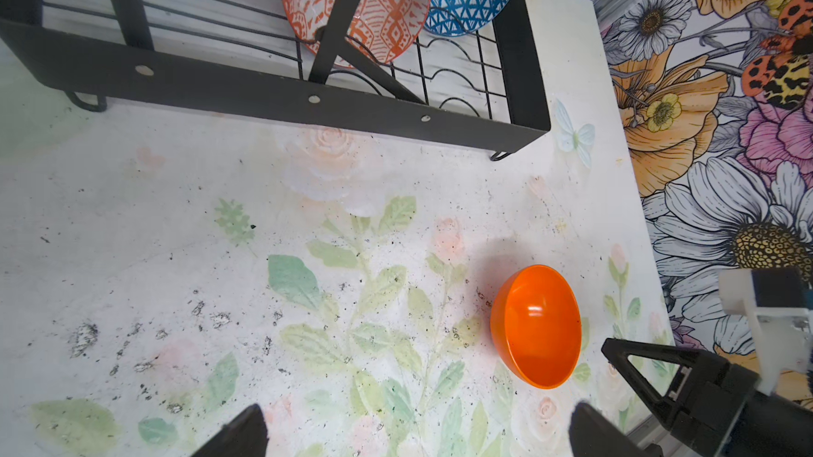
**If the blue-flowered bowl at 466,2 is the reference, is the dish rack at 198,45 closer to the camera or farther away?**
Closer.

**What direction should the gripper shift laterally to get closer to the dish rack at 198,45?**
Left.

**The dish rack at 198,45 doesn't move. Which way, right or left, does the blue-flowered bowl at 466,2 need to travel in the image to reach it?**
Left.

**Up or down: which image direction moves the gripper toward the dish rack at 198,45?**
Up.

